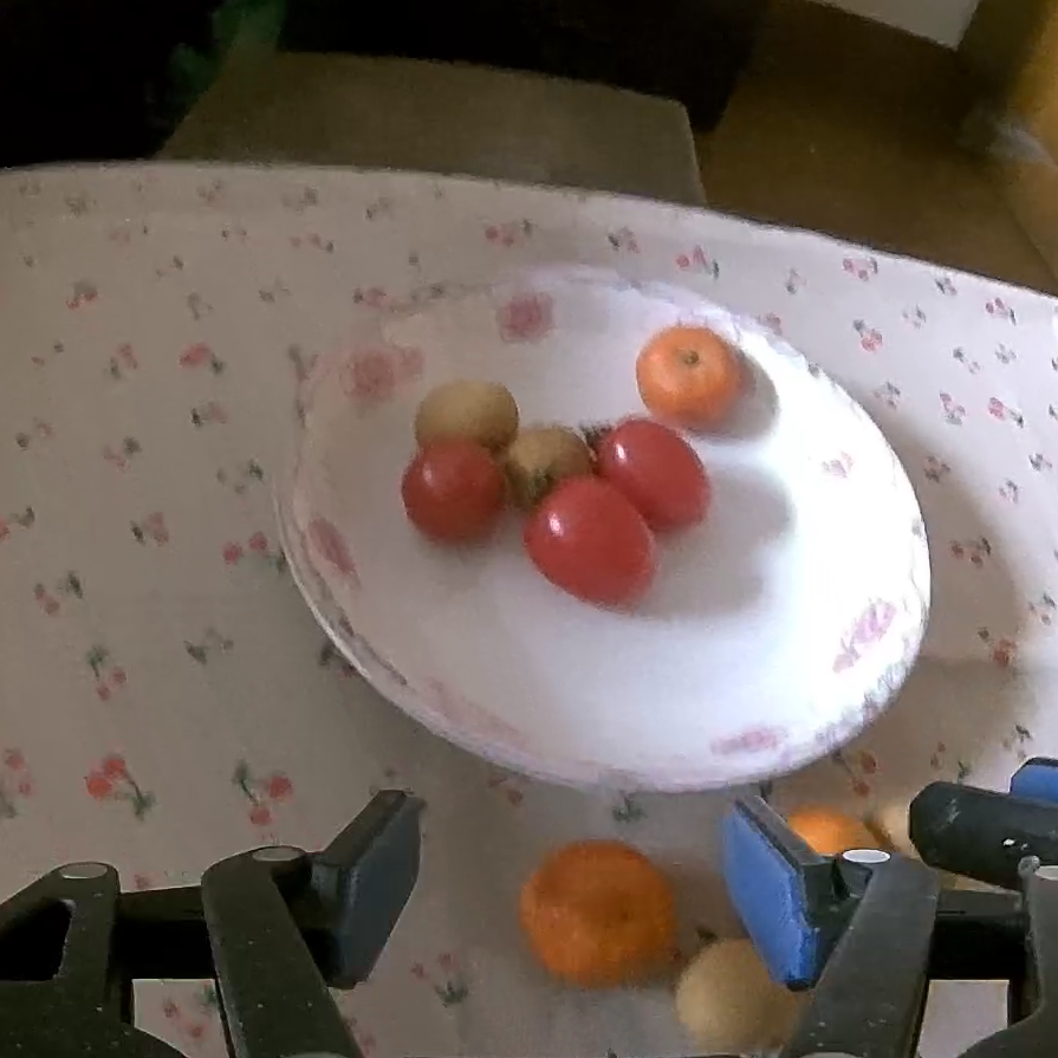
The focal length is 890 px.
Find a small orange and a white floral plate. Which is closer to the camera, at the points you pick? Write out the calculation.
Small orange: at (595, 908), depth ≈ 18.1 cm
White floral plate: at (779, 625), depth ≈ 25.5 cm
Compare the depths: 18.1 < 25.5
Answer: small orange
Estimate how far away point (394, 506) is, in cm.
24.5
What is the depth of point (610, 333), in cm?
29.3
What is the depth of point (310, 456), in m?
0.228
